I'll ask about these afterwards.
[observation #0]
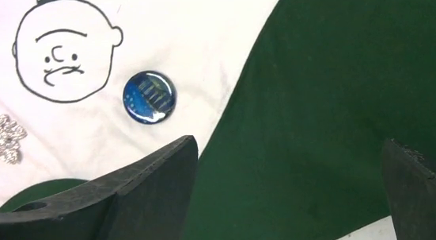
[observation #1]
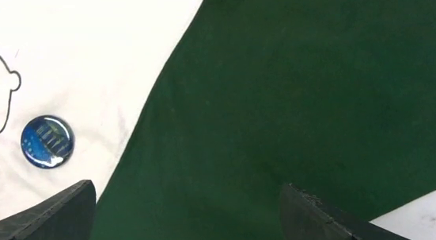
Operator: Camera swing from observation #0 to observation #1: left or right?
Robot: right
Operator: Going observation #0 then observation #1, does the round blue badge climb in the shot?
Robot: no
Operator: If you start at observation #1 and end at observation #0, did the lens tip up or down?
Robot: down
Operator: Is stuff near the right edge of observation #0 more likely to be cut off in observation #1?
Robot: no
